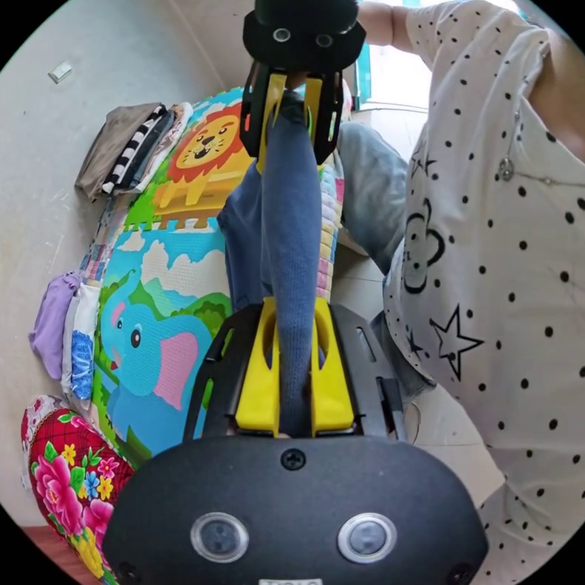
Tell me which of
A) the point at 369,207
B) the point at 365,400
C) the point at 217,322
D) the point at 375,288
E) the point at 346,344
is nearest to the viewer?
the point at 365,400

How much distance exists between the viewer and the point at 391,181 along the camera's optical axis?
1.431ft

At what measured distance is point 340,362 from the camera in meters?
0.080

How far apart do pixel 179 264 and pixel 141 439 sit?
0.480 metres

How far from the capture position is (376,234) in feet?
1.760

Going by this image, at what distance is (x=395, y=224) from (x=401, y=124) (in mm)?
1513

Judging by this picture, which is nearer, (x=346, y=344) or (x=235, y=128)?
(x=346, y=344)

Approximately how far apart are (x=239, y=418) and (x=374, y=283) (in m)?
0.968

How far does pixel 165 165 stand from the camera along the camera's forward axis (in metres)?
0.633

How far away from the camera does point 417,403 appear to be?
2.473 feet

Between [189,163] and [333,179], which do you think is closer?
[333,179]

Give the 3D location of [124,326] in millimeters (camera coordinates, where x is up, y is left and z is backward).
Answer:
(-96, 490, -486)

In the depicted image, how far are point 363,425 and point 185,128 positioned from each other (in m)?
1.110

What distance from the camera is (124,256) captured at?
567mm

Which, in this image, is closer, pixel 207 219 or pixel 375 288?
pixel 207 219

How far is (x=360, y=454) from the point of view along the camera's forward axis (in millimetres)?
44

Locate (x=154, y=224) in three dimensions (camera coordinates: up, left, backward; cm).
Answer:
(21.2, 43.3, -54.7)

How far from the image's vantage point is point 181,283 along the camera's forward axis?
449 mm

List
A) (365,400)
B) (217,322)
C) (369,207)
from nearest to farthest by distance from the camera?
(365,400) → (217,322) → (369,207)

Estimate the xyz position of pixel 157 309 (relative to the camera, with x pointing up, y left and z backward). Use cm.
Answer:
(-4.0, 33.6, -45.5)

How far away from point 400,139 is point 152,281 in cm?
175.4

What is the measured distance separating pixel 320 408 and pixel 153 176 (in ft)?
3.133

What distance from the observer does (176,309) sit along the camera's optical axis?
436 millimetres
